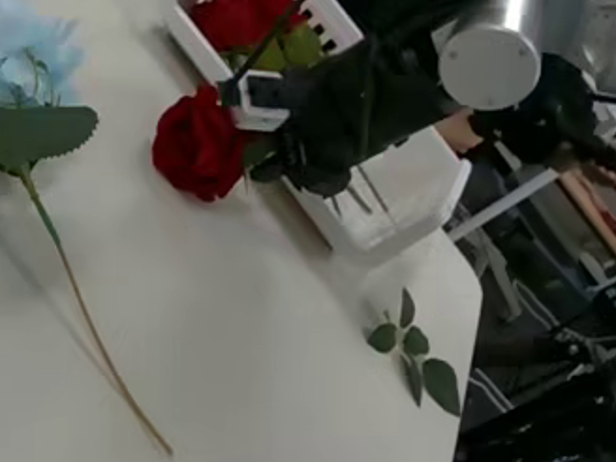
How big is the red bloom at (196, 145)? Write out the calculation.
Real size ≈ 8.9 cm
Endpoints: (171, 107), (228, 193)
Size in pixels = sqrt((228 - 171)^2 + (193 - 107)^2) = 103 px
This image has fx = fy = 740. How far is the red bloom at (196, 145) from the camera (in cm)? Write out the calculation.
Distance = focal length * real size / size in pixels = 740 * 8.9 / 103 = 63.9 cm
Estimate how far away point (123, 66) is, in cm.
68.2
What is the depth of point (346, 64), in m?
0.57
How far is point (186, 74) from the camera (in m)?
0.77
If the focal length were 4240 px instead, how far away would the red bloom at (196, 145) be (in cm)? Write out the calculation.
Distance = focal length * real size / size in pixels = 4240 * 8.9 / 103 = 366.4 cm
